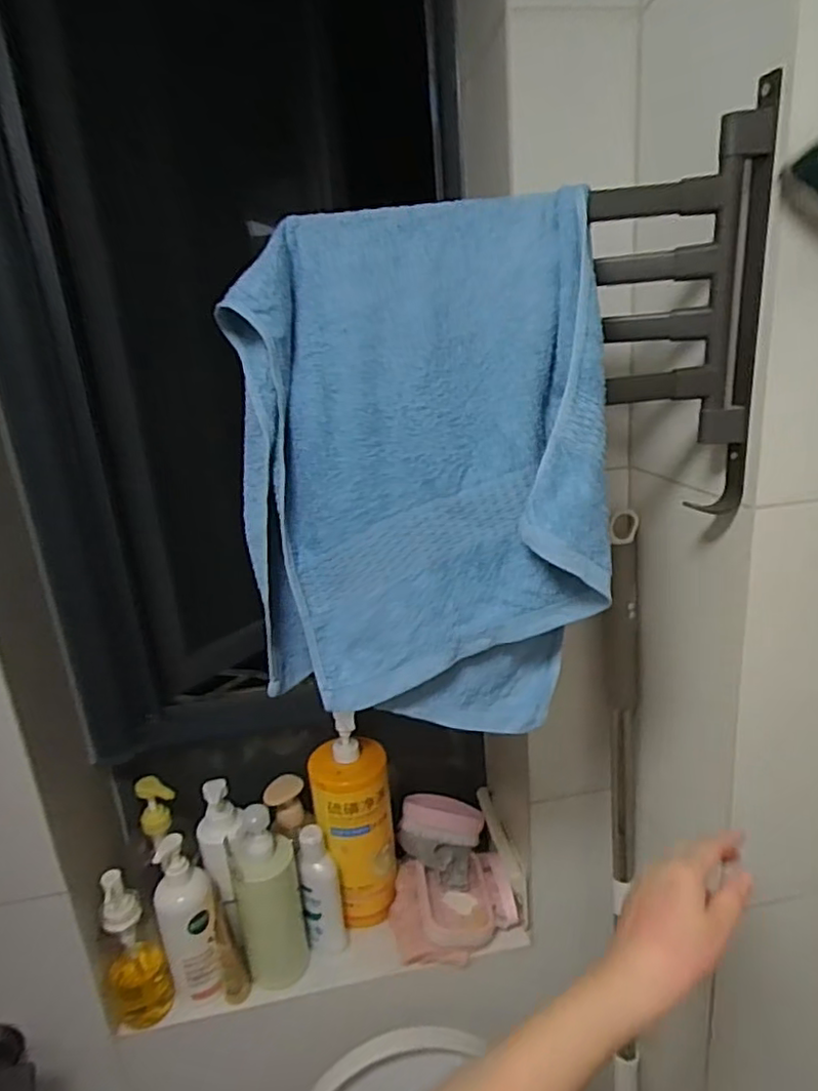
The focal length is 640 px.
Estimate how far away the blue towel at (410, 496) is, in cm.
46.5
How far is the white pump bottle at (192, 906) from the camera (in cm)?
79.2
